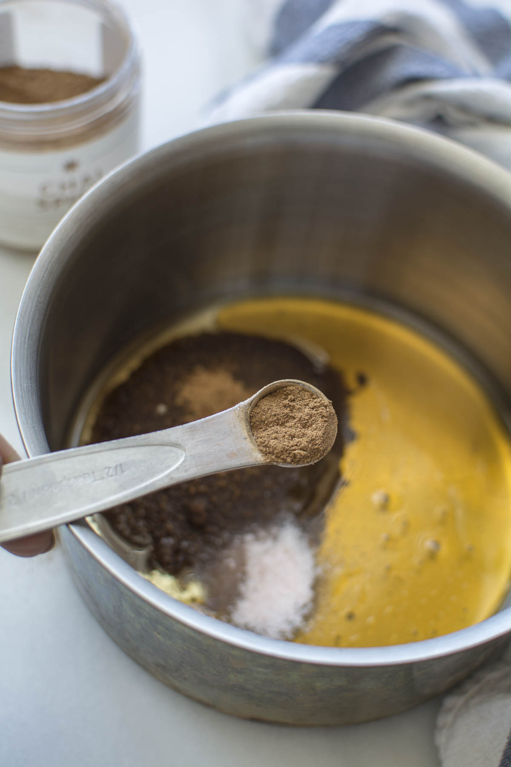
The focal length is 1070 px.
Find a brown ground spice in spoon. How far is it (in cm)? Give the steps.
Position in the image: (293, 425)
Opposite edges: (251, 420), (336, 432)
Apparent size = sqrt((336 - 251)^2 + (432 - 420)^2) = 86 px
Real size ≈ 2.2 cm
Depth = focal length * real size / apparent size = 1070 * 2.2 / 86 = 27.4 cm
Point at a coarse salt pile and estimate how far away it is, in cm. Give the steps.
Position in the image: (275, 581)
Opposite edges: (266, 635), (285, 521)
Apparent size = sqrt((285 - 266)^2 + (635 - 521)^2) = 116 px
Real size ≈ 3.4 cm
Depth = focal length * real size / apparent size = 1070 * 3.4 / 116 = 31.4 cm
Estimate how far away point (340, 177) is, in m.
0.34
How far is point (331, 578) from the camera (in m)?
0.32
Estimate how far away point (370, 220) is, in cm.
35.7
